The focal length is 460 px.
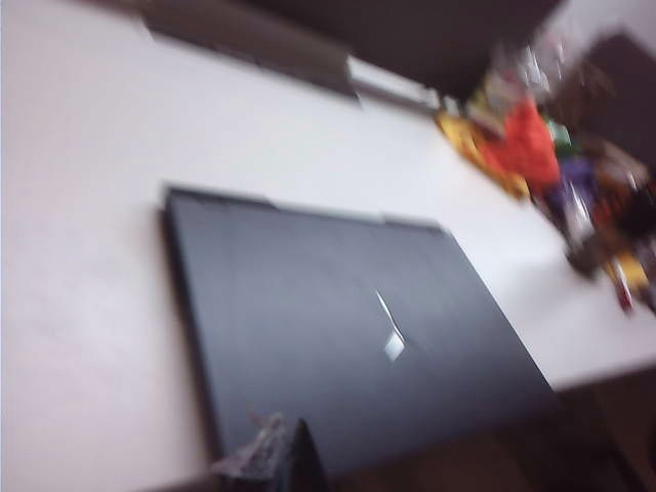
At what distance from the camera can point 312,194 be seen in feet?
1.787

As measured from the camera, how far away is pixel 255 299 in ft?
1.180

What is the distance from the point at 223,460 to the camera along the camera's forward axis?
26.8 centimetres

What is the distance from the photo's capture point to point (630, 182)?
97.0 cm

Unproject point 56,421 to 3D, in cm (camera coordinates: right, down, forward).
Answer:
(-15.0, 9.4, 25.1)

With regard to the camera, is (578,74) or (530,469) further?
(530,469)

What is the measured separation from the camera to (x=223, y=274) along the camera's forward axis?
0.360 m

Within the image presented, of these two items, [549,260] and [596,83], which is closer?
[549,260]

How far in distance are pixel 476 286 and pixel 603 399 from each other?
1.863 metres

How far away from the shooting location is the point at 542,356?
56.4 centimetres

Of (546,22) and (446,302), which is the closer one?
(446,302)

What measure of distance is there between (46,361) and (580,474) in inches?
72.21

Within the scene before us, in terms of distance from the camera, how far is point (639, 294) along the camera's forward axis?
0.877 meters

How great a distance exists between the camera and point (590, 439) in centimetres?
178.1

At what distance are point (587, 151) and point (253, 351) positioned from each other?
3.233 feet

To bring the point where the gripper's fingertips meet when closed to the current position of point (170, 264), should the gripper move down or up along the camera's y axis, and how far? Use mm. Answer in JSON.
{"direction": "up", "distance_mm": 24}

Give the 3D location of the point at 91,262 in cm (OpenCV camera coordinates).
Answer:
(-17.3, 1.1, 33.0)

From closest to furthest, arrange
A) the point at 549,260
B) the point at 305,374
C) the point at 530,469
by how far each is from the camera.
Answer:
the point at 305,374 → the point at 549,260 → the point at 530,469

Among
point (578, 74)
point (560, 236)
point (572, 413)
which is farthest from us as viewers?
point (572, 413)

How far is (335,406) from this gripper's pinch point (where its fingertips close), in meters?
0.249

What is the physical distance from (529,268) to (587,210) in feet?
0.931

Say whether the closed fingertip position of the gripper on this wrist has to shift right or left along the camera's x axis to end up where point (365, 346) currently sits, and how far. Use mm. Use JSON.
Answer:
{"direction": "right", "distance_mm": 33}

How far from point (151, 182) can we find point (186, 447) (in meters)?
0.237

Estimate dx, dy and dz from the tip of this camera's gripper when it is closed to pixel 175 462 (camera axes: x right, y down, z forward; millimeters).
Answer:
(-83, 86, 173)

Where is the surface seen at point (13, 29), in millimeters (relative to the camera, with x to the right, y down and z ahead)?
(-326, -220, 467)

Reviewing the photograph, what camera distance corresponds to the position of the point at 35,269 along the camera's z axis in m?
0.305

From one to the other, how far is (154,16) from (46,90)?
27.5cm
